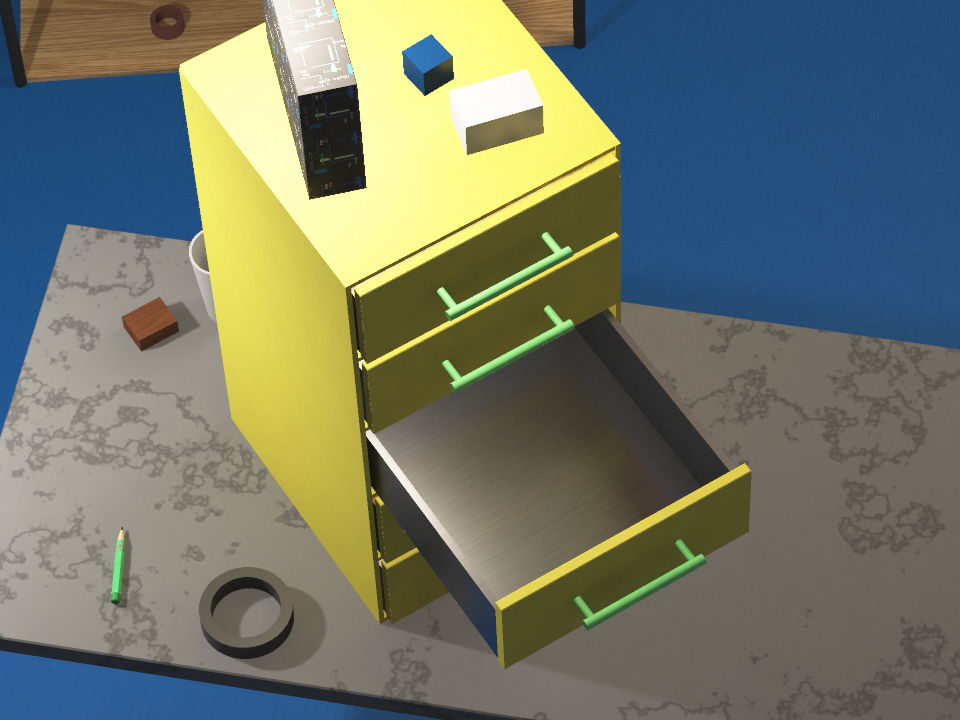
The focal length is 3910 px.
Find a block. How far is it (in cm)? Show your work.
Location: (496, 112)
Edges: (454, 124), (540, 99)
Size in the image = sqrt((540 - 454)^2 + (124 - 99)^2) = 90 px
Actual size: about 8.6 cm
Depth = focal length * actual size / size in the image = 3910 * 8.6 / 90 = 373.6 cm
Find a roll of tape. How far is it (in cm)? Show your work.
Location: (236, 583)
Edges: (199, 613), (293, 613)
Size in the image = 293 - 199 = 94 px
Actual size: about 10.1 cm
Depth = focal length * actual size / size in the image = 3910 * 10.1 / 94 = 420.1 cm
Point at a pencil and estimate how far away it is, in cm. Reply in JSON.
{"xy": [118, 568], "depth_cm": 426.0}
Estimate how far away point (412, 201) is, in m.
3.76
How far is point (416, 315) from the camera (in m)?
3.79
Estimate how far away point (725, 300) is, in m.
5.19
